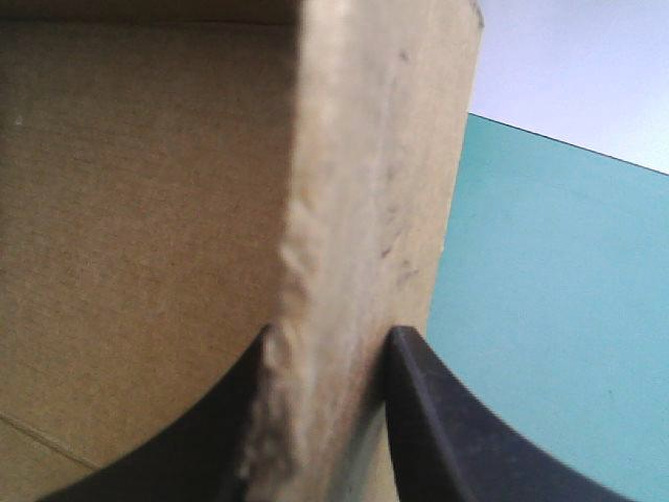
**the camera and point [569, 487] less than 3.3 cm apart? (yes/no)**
No

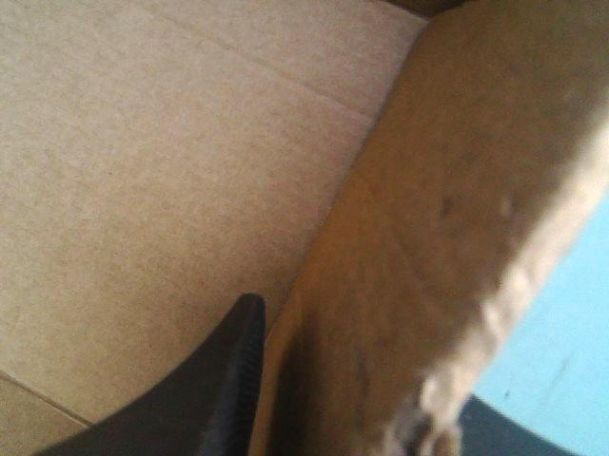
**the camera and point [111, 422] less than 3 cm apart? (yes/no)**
No

